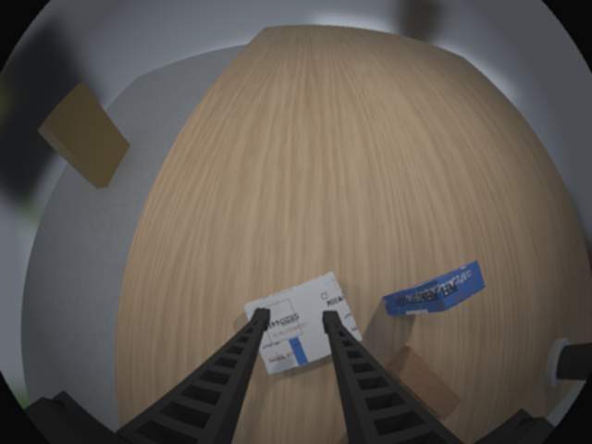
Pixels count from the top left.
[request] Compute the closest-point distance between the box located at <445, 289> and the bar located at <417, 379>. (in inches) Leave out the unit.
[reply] 1.4
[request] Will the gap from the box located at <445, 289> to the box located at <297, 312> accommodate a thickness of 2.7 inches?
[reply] no
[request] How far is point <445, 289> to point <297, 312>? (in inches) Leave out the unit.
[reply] 4.3
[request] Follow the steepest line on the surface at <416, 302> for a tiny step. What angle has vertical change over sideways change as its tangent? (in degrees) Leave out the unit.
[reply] 90
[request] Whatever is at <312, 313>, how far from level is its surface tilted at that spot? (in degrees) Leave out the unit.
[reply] 0
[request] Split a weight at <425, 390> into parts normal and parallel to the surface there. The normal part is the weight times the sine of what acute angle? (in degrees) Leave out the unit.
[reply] 90
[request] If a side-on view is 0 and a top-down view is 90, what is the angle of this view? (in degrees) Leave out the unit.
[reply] 65
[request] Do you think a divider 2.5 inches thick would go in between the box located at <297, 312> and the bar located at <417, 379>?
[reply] no
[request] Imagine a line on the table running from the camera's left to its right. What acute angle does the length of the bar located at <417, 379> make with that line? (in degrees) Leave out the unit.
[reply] 50
